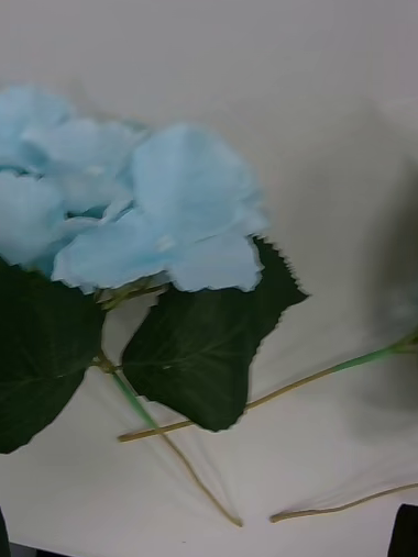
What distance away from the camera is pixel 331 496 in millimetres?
340

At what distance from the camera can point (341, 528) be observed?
36.4 centimetres

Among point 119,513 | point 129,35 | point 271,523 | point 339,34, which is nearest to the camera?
point 129,35

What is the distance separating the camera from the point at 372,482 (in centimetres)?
35.2

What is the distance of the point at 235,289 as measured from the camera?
0.17 metres

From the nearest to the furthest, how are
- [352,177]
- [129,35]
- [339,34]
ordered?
[129,35] → [339,34] → [352,177]

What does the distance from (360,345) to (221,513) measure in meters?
0.16

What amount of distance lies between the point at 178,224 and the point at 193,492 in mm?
221

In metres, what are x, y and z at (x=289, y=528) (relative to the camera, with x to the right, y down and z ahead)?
(0.066, 0.206, 0.340)

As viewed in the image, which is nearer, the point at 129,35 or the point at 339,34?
the point at 129,35

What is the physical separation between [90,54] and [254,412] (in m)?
0.22

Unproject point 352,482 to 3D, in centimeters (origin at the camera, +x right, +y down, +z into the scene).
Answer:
(11.7, 16.7, 34.3)

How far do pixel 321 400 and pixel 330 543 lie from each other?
6.70 inches

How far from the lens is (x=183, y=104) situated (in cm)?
19.5

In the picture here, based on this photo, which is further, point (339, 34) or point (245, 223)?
point (339, 34)

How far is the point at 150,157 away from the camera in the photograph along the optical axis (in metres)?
0.14

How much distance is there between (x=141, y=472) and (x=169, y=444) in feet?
0.09

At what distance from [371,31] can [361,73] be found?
1.8cm

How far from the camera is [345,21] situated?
0.673 ft

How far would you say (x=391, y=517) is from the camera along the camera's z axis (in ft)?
1.26

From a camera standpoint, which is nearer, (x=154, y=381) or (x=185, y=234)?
(x=185, y=234)

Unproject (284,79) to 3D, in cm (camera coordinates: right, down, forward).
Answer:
(3.5, -9.2, 20.6)

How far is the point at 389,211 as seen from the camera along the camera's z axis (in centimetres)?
25.3
